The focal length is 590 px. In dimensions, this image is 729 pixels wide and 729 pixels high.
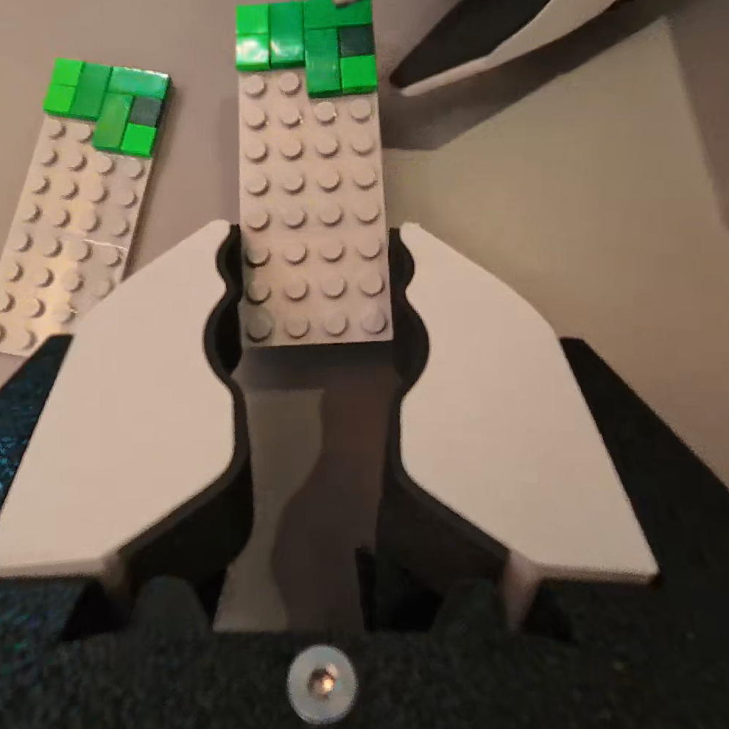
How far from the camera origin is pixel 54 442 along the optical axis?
0.075m

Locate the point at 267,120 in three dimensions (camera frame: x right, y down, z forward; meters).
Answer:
(-0.023, -0.057, 0.129)

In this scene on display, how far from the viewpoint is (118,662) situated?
54 millimetres

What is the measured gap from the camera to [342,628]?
5.75 inches

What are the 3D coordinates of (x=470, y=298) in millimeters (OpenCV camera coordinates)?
(18, -12, 104)

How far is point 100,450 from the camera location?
0.245 ft

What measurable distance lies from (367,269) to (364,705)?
0.291 feet

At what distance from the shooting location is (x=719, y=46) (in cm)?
16.4

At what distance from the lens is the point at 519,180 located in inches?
6.20

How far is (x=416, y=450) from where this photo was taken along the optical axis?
7.9cm

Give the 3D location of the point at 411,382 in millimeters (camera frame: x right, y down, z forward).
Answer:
(8, 2, 107)

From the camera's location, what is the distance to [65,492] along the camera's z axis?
2.75 inches

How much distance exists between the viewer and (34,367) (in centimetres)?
8.4
